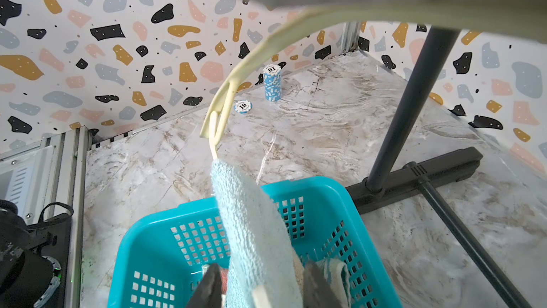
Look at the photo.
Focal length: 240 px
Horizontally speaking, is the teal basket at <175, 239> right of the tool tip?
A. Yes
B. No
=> B.
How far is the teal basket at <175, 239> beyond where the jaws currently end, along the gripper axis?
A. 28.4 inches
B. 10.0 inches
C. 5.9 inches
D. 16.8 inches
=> C.
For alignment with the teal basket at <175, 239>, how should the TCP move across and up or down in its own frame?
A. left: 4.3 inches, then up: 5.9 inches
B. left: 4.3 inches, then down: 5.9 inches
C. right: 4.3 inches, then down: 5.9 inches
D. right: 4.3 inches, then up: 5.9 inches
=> B.
